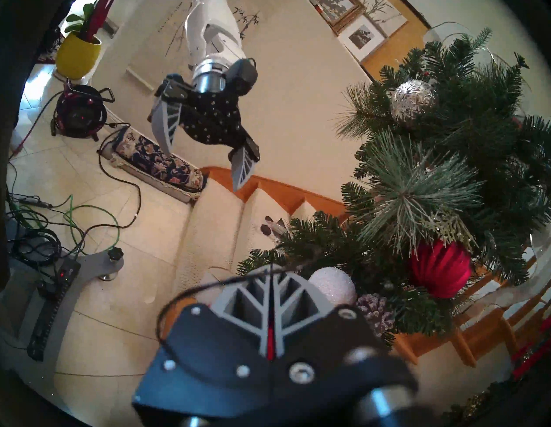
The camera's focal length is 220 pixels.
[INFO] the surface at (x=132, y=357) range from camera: 27.1 inches
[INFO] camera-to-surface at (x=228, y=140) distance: 11.5 inches
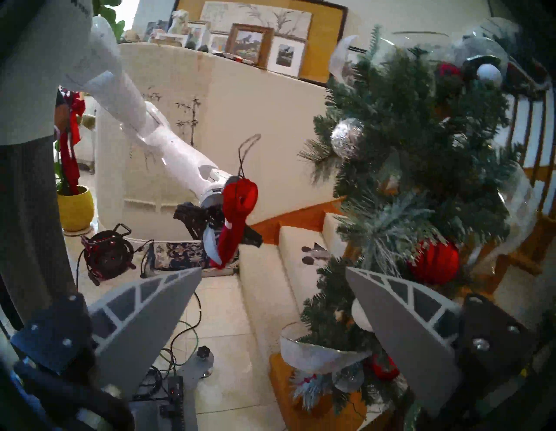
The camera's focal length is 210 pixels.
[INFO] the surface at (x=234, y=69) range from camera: 52.7 inches
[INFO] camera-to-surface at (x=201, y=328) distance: 45.9 inches
